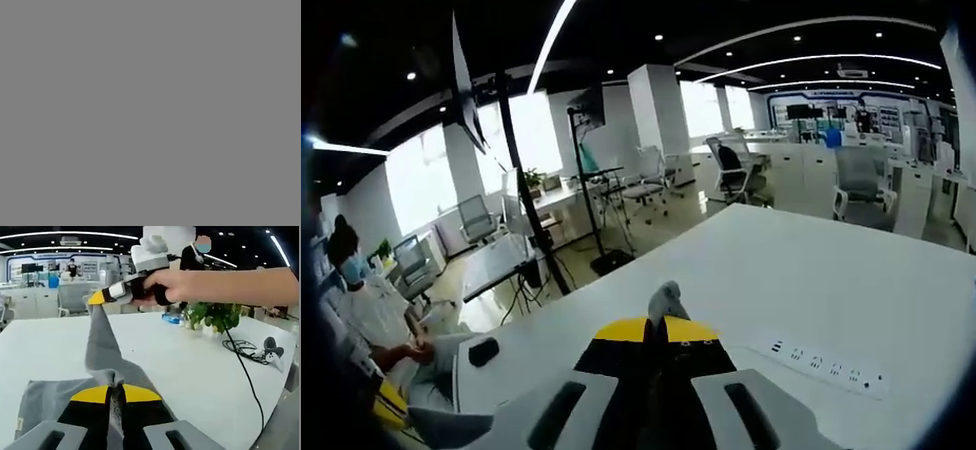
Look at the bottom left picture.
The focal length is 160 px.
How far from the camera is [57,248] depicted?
4345mm

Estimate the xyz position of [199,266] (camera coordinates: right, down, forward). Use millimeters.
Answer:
(654, -843, 1699)

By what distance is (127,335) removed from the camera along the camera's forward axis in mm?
834

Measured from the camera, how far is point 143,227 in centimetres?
372.2

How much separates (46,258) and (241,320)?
6230 mm

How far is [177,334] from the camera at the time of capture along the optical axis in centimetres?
92.4

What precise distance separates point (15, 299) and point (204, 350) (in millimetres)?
2896

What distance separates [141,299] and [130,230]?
5.39 meters

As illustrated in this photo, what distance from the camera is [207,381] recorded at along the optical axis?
0.52 m

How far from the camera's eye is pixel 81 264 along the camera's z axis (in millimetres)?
4799

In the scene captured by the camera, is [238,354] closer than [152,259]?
No

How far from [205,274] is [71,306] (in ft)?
7.82

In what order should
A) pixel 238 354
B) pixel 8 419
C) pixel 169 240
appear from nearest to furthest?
1. pixel 8 419
2. pixel 238 354
3. pixel 169 240

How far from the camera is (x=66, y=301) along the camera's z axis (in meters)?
2.10

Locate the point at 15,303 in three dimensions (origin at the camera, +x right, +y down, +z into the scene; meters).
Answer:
(-2.318, -0.524, 1.903)

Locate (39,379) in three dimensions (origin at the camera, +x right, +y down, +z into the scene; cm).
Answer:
(-33.5, 14.6, 38.7)

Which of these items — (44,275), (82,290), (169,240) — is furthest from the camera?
(44,275)

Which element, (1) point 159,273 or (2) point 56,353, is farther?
(2) point 56,353

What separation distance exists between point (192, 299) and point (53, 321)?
0.96 metres

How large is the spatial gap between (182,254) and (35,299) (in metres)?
2.41

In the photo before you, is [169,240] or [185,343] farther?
[169,240]

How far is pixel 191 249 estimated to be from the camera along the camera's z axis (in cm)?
165.9

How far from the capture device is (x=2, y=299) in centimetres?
159.6
